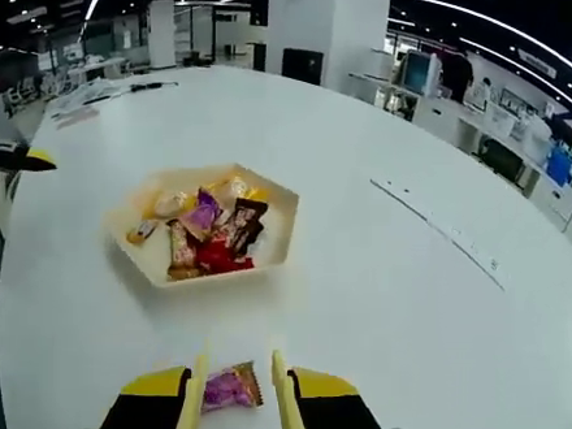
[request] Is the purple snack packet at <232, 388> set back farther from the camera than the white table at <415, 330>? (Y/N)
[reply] N
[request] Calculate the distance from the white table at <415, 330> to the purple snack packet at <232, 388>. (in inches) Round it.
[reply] My estimate is 7 inches.
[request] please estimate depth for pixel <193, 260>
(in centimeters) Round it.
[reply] Around 25 centimeters.
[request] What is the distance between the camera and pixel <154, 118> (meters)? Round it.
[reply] The camera is 0.64 meters from pixel <154, 118>.
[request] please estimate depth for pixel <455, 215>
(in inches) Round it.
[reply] Roughly 17 inches.
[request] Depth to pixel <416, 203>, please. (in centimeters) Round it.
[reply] 44 centimeters, roughly.
